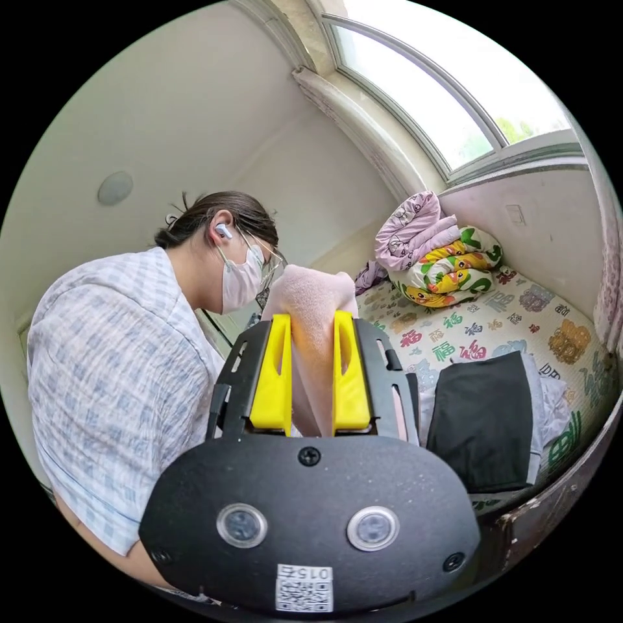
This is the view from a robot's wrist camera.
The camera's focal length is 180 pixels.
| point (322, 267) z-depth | 237 cm. |
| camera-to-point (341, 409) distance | 6 cm. |
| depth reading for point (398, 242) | 85 cm. |
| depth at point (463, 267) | 73 cm. |
